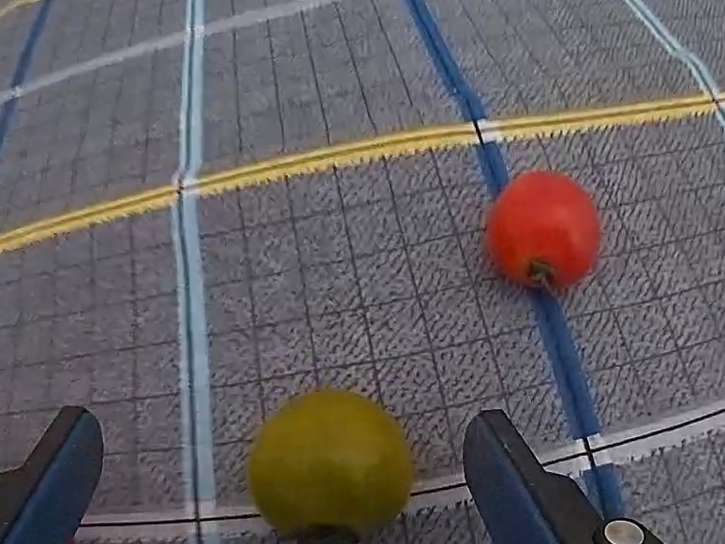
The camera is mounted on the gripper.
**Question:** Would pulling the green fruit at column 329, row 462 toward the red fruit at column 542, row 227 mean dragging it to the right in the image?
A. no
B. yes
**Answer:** B

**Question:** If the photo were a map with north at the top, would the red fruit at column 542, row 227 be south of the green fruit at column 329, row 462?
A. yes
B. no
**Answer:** B

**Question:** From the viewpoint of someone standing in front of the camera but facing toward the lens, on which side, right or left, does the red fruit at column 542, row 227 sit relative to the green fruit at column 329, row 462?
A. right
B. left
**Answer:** B

